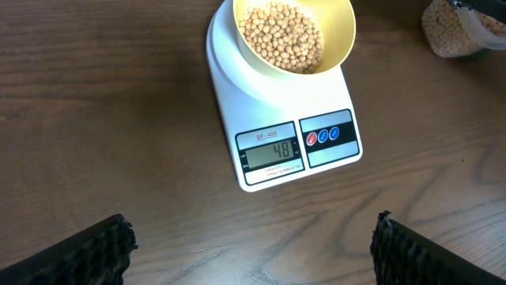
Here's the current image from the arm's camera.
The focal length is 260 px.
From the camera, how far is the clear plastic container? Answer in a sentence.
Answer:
The clear plastic container sits 330mm from the camera.
